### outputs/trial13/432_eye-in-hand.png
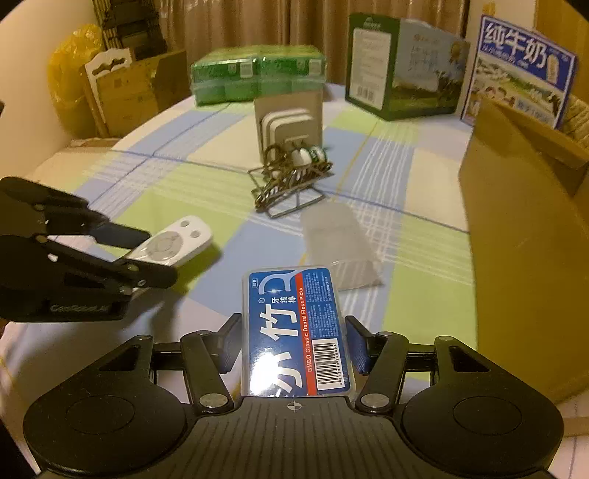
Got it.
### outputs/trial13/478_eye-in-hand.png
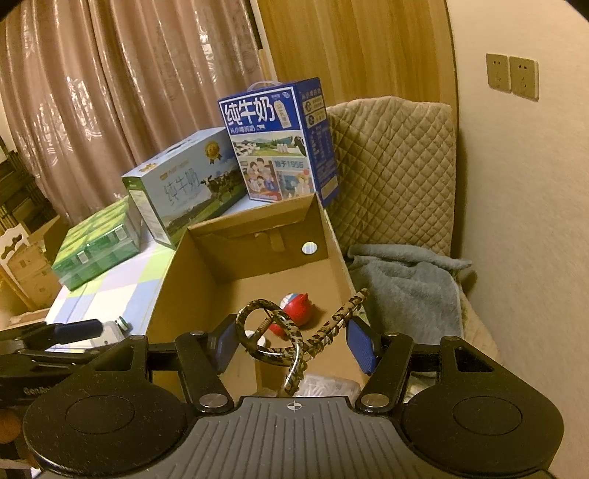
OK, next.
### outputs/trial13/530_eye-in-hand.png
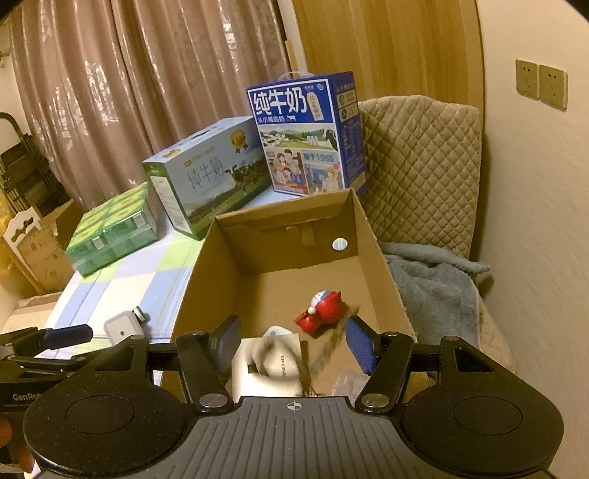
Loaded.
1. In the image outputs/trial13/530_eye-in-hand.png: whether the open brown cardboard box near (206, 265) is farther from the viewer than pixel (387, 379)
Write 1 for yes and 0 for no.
1
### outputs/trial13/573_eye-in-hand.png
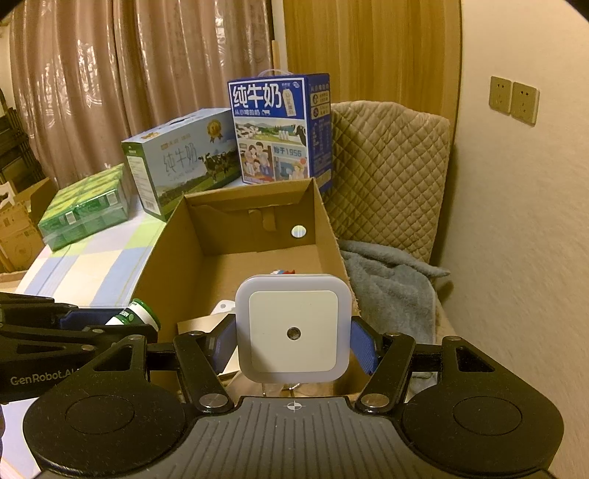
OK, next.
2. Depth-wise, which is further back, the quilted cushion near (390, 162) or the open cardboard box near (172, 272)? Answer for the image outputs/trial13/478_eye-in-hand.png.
The quilted cushion
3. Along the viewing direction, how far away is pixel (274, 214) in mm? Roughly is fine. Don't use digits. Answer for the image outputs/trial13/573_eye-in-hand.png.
Four hundred forty-one millimetres
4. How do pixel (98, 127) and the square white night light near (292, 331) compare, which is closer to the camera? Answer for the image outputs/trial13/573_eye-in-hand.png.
The square white night light near (292, 331)
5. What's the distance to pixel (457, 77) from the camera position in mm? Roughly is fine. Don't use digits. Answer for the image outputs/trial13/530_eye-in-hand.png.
Five hundred nineteen millimetres
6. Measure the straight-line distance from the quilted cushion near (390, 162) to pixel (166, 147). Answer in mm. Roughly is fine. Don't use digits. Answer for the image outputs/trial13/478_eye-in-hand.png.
One thousand two hundred sixty millimetres
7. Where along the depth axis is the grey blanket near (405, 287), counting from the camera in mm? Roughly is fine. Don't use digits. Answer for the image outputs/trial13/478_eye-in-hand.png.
Six hundred forty-nine millimetres
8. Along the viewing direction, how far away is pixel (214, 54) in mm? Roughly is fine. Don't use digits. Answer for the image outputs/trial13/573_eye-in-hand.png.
One thousand ninety-eight millimetres
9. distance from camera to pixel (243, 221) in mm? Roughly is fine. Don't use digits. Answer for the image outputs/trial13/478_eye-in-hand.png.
Four hundred six millimetres
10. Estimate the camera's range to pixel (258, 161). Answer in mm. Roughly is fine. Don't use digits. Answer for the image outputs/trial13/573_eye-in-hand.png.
Six hundred thirty-nine millimetres
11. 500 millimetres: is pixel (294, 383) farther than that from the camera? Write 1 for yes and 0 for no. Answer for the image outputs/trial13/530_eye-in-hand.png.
0
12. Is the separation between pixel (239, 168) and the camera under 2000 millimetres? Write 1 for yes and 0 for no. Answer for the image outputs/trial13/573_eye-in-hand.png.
1
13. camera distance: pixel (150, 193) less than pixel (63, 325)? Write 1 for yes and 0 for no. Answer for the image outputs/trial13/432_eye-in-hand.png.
0
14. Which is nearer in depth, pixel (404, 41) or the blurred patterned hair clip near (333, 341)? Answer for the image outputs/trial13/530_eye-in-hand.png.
The blurred patterned hair clip near (333, 341)
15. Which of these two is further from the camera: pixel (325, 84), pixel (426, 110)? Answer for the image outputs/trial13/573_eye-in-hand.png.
Pixel (426, 110)
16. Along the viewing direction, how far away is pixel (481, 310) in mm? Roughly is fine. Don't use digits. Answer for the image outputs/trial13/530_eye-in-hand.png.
Six hundred thirty-two millimetres
